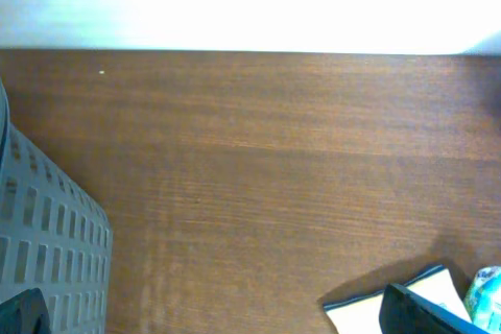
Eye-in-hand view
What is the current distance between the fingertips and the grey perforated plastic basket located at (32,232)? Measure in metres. 0.189 meters
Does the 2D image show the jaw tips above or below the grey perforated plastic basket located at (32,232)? below
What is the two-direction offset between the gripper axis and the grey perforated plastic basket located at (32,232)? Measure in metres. 0.127 meters to the left, then 0.060 meters down
